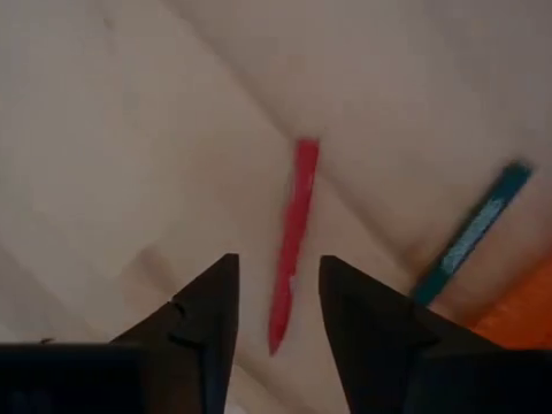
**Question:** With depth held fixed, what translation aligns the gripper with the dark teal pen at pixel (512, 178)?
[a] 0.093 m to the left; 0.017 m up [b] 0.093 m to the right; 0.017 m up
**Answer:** [b]

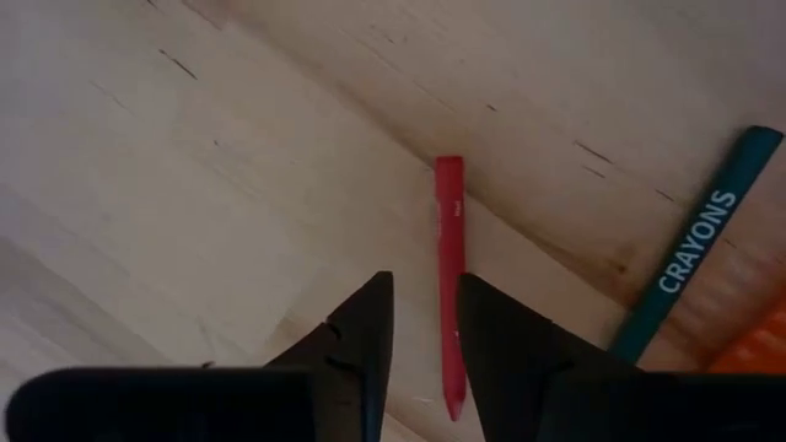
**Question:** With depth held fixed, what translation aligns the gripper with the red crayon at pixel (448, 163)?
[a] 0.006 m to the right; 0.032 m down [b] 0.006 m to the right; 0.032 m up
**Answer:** [b]

